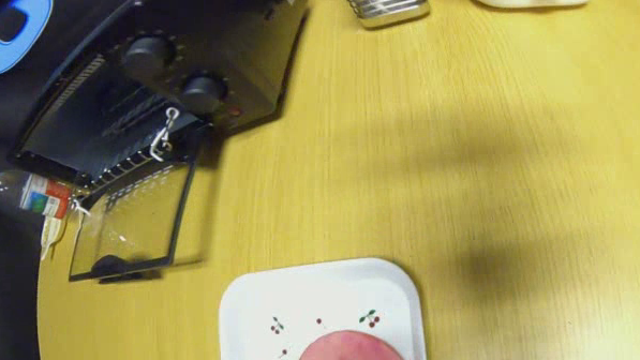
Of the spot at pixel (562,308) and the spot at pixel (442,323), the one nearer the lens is the spot at pixel (562,308).
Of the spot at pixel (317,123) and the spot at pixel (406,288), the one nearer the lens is the spot at pixel (406,288).
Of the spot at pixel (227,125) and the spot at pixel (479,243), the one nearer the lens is the spot at pixel (479,243).
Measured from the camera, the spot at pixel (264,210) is 295 millimetres away.
